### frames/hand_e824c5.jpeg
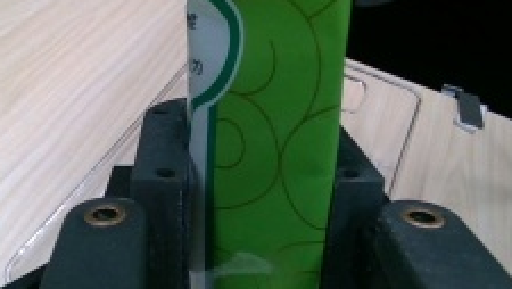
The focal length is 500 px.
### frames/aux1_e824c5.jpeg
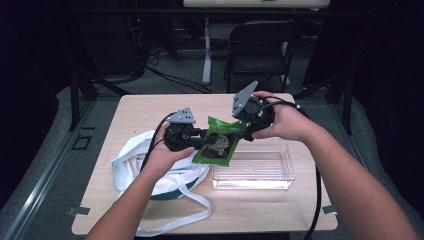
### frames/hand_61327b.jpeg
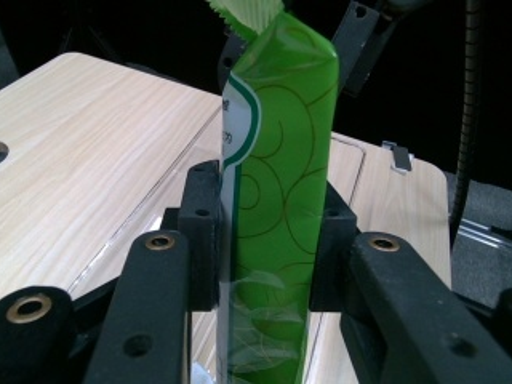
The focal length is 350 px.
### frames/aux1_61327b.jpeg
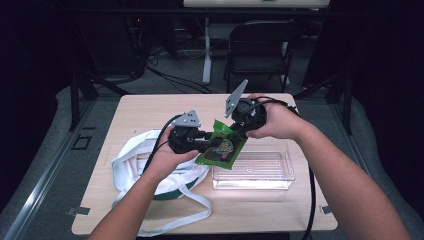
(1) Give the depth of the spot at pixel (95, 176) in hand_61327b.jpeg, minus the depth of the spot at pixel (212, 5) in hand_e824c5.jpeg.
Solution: 30.4 cm
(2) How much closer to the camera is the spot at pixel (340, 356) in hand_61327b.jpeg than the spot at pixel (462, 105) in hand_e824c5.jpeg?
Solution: 19.6 cm
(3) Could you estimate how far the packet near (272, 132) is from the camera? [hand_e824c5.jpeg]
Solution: Approx. 7.7 cm
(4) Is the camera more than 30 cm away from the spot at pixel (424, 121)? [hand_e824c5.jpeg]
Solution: Yes
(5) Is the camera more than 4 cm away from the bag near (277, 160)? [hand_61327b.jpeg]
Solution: Yes
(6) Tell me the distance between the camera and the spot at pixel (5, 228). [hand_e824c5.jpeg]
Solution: Approx. 31.1 cm
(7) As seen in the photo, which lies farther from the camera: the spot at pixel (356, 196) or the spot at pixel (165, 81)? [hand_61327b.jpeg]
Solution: The spot at pixel (165, 81)
